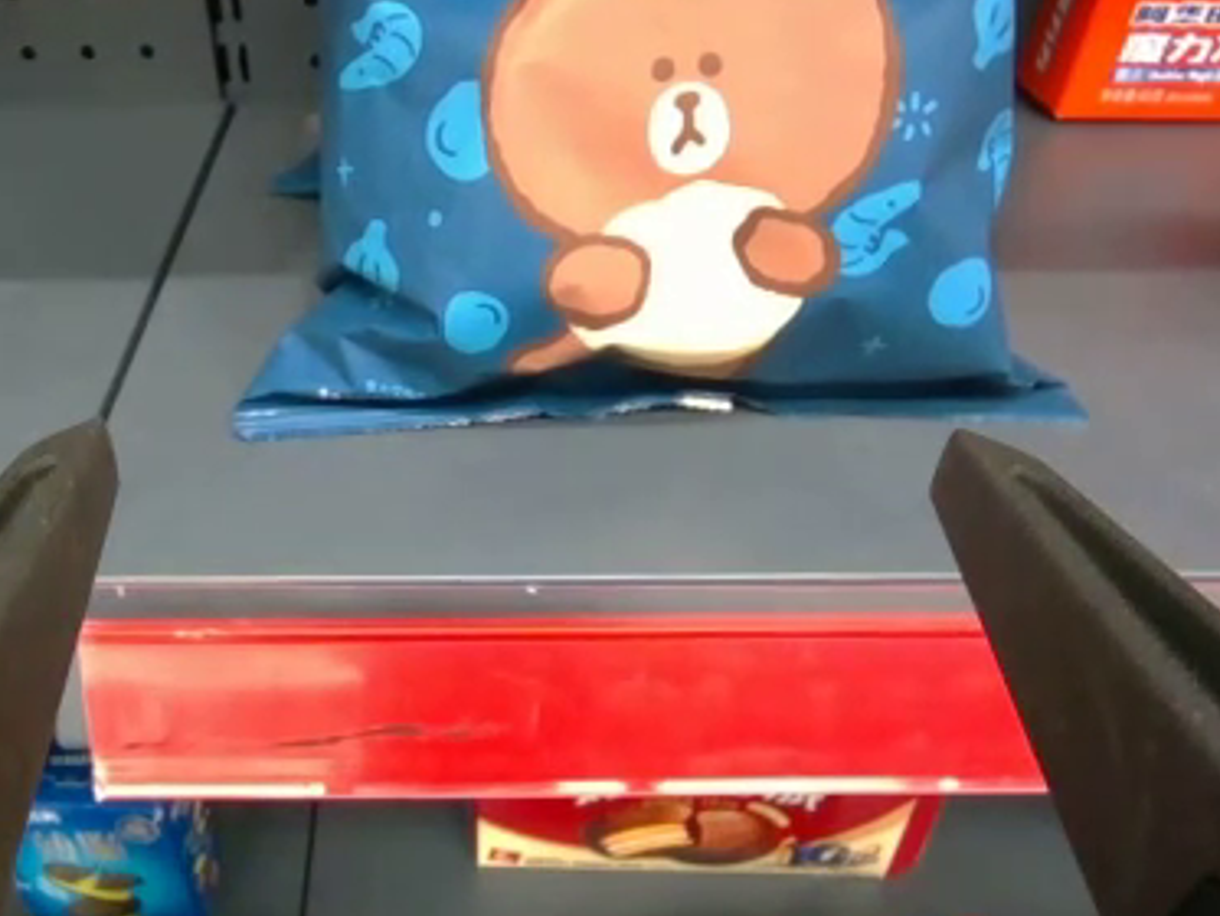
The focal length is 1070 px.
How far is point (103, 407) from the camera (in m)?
0.287
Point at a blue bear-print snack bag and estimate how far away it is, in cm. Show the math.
Position in the image: (668, 99)
Endpoints: (321, 171), (1011, 151)
Apparent span = sqrt((1011 - 321)^2 + (171 - 151)^2) = 690 px
Physical span: about 16.7 cm
Depth = focal length * physical span / apparent span = 1070 * 16.7 / 690 = 25.9 cm
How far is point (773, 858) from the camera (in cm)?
60.2
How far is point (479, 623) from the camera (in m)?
0.235
